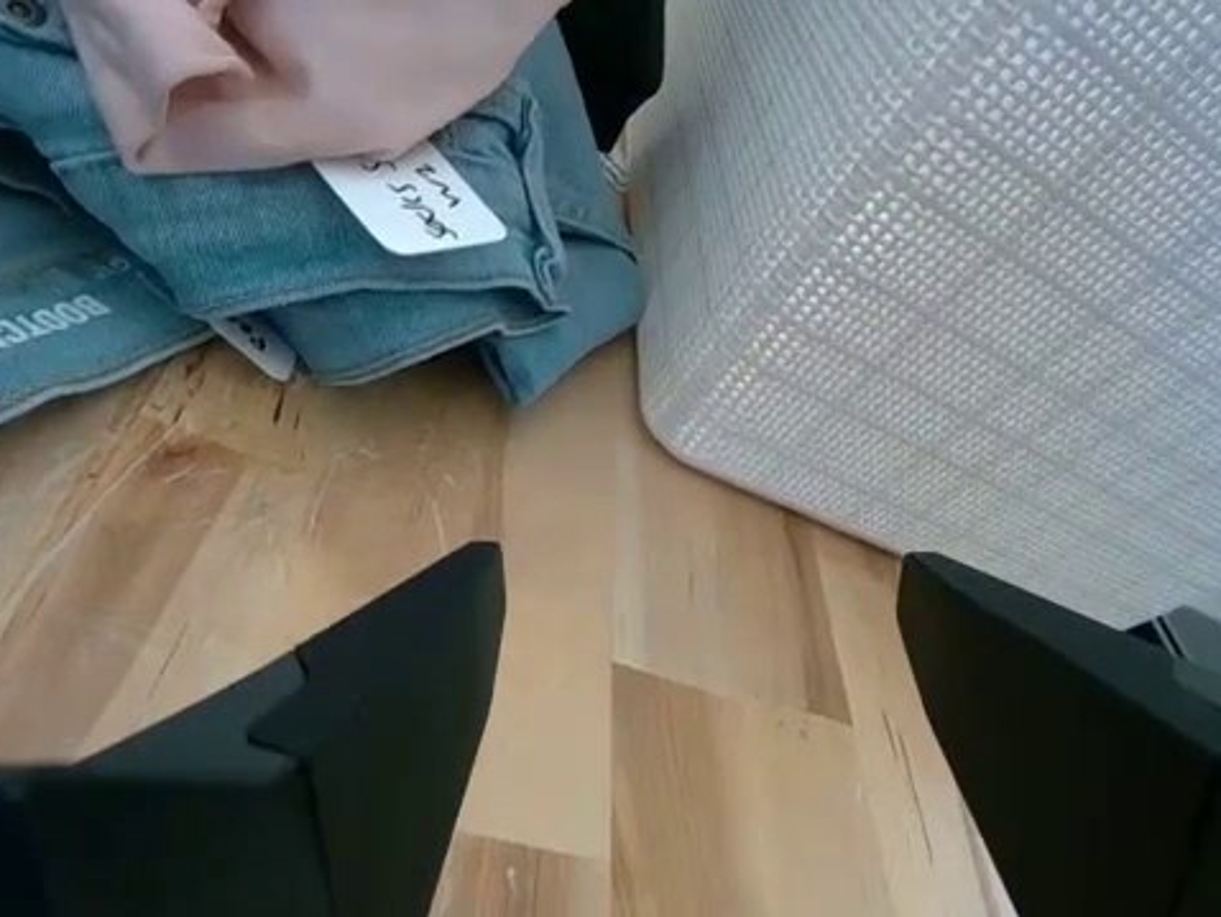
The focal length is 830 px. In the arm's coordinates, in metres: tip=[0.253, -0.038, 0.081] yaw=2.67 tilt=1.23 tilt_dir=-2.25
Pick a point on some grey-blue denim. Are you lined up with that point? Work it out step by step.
Grey-blue denim: at (57, 243)
Spot straight below the gripper: (413, 857)
Offset right in the picture ≈ -0.126 m
Offset up in the picture ≈ 0.129 m
Picture right, in the arm's axes = (cos(yaw), sin(yaw)) = (cos(2.67), sin(2.67)) = (-0.891, 0.454)
Picture up, in the arm's axes = (-sin(yaw), cos(yaw)) = (-0.454, -0.891)
Move = offset right × picture right + offset up × picture up = -0.126 × (-0.891, 0.454) + 0.129 × (-0.454, -0.891) = (0.054, -0.172) m
Target = tip + move = (0.253, -0.038) + (0.054, -0.172) = (0.307, -0.210) m
Length of the move = √(0.054² + (-0.172)²) = 0.180 m
Lined up (within 0.02 m)? 0.180 ≥ 0.02, so no
